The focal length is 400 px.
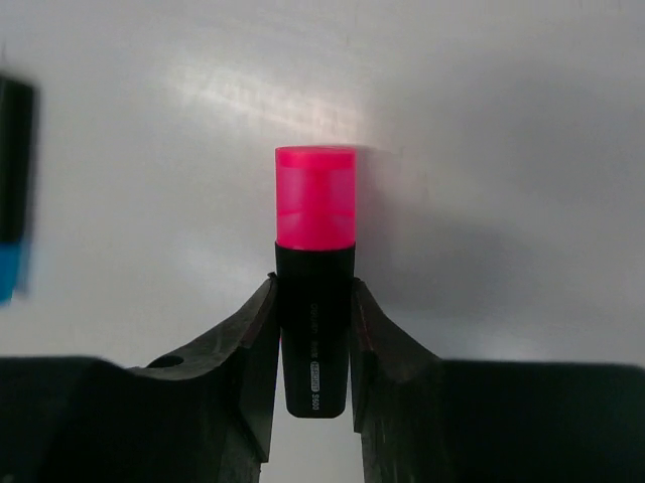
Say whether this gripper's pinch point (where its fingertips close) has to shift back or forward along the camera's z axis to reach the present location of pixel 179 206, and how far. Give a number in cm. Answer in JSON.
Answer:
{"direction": "forward", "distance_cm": 2.5}

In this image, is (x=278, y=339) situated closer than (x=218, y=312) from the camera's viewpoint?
Yes

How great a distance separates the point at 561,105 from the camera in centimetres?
14.1

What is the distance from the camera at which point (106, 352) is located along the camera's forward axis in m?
0.201

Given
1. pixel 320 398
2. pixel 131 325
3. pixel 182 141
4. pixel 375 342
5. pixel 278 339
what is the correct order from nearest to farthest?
pixel 375 342 → pixel 278 339 → pixel 320 398 → pixel 182 141 → pixel 131 325

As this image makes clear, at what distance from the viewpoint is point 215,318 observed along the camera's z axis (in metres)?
0.186

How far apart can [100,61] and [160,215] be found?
6.8 cm

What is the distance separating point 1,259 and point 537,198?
0.235 m

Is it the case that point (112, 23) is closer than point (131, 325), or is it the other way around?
point (112, 23)

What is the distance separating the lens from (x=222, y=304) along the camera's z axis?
0.601ft

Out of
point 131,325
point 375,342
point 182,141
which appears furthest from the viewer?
point 131,325

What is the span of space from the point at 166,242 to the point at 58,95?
0.078 m

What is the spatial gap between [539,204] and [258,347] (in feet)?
0.392

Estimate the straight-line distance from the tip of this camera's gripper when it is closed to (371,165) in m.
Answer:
0.053

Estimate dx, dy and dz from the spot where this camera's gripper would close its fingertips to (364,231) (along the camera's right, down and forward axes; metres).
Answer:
(0.019, -0.022, 0.015)

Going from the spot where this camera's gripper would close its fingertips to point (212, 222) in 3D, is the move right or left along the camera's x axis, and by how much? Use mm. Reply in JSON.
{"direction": "left", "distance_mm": 47}

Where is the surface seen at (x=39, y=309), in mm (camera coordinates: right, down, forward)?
(-150, 36, 200)

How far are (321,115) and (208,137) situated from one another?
0.160ft

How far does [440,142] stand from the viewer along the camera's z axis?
0.495ft

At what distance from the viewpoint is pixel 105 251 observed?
18.6 centimetres

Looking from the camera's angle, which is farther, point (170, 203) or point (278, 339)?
point (170, 203)

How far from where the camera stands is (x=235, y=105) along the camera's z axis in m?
0.159

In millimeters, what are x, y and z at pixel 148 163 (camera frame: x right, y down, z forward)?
(-80, -33, 171)

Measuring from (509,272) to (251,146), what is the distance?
0.117m

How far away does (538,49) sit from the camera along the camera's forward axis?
0.453ft

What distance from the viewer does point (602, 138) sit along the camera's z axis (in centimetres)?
14.2

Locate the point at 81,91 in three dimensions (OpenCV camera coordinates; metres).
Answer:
(-0.107, -0.063, 0.167)
